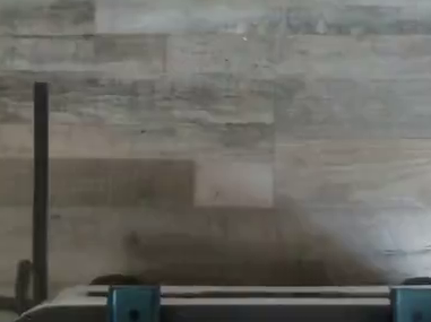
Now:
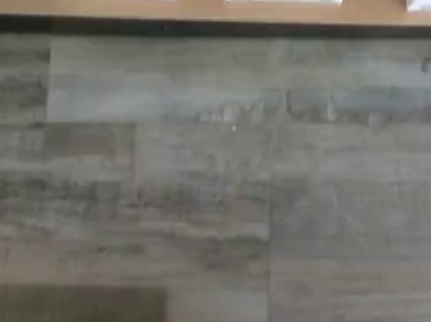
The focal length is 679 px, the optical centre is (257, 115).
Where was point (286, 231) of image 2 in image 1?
[286, 118]
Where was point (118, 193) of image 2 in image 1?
[154, 89]
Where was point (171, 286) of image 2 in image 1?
[197, 160]
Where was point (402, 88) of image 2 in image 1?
[378, 6]
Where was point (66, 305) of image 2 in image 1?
[117, 174]
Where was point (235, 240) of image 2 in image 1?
[247, 125]
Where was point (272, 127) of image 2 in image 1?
[275, 37]
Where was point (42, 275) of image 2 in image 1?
[97, 152]
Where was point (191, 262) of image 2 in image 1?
[213, 142]
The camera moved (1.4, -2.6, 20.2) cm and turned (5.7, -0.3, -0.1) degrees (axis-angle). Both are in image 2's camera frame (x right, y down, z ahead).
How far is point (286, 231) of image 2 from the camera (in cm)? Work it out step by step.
Same point in image 1: (286, 118)
Lens distortion: small
Without the rotation = (286, 118) rotated by (-5.7, 0.3, 0.1) degrees = (290, 186)
Parallax in y = 186 − 231 = -45 px
Pixels from centre = 186 − 115 = 71 px
Depth = (focal length × move down − pixels from centre × move ahead) ÷ parallax = (679 × (-2.6) − 71 × 20.2) ÷ (-45) = (-1765.4 − 1434.2) ÷ (-45) = -3199.6 ÷ (-45) = 71.1 cm
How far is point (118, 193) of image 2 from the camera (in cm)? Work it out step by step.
Same point in image 1: (154, 89)
Lens distortion: small
Without the rotation = (154, 89) rotated by (-5.7, 0.3, 0.1) degrees = (158, 156)
Parallax in x = 158 − 118 = 40 px
Pixels from centre = 158 − 257 = -99 px
Depth = (focal length × move right − pixels from centre × move ahead) ÷ parallax = (679 × 1.4 − (-99) × 20.2) ÷ 40 = (950.6 − (-1999.8)) ÷ 40 = 2950.4 ÷ 40 = 73.8 cm
